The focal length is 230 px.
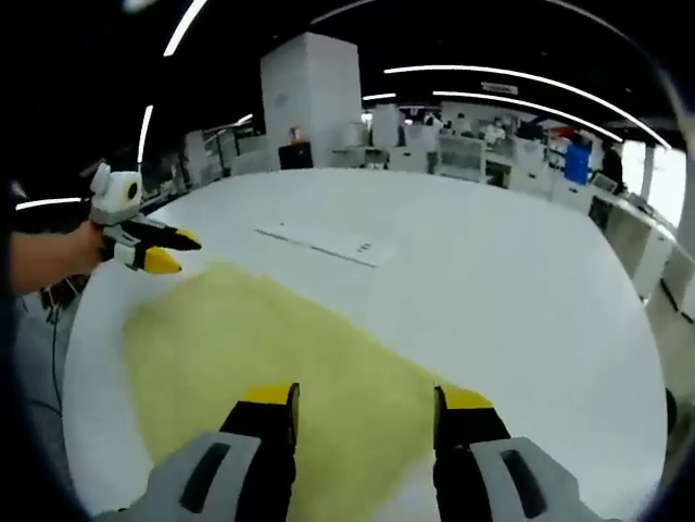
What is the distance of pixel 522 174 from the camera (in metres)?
1.405

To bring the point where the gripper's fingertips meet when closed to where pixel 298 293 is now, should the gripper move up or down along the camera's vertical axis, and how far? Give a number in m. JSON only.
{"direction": "up", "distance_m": 0.038}

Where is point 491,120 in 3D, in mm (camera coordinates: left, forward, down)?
(-3048, 3753, -3628)

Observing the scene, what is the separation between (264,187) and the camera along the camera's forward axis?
31.09 inches

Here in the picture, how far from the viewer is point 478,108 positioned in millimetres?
3825

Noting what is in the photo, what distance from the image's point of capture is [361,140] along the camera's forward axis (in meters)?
2.313

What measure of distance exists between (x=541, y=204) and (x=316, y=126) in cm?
277.8

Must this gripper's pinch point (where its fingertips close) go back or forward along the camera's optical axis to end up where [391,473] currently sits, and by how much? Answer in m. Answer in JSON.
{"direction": "back", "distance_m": 0.033}

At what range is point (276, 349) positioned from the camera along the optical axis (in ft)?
0.572

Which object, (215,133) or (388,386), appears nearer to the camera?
(388,386)

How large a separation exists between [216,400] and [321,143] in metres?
3.029

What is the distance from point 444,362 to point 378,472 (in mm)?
97

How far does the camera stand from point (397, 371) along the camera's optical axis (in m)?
0.150

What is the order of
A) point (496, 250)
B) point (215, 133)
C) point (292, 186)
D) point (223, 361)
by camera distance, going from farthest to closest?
point (215, 133) → point (292, 186) → point (496, 250) → point (223, 361)

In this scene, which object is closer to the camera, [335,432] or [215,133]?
[335,432]

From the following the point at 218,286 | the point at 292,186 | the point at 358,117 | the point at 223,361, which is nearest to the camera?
the point at 223,361

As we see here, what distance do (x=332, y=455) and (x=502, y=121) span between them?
6031 millimetres

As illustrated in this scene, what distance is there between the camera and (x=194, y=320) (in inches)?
8.04

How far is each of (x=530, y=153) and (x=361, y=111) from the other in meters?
2.559

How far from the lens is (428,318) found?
20.3 centimetres

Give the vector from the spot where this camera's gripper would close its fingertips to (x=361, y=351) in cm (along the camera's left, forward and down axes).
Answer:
(1.0, 3.7, 0.0)

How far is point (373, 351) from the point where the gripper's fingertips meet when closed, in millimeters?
37

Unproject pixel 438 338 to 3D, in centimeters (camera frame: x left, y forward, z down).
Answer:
(-6.7, 18.2, 5.2)

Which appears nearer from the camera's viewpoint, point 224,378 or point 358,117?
point 224,378

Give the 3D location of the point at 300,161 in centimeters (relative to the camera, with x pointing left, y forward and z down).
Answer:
(67.3, 234.6, -132.7)

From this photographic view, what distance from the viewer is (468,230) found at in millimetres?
350

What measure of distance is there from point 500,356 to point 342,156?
294.2 cm
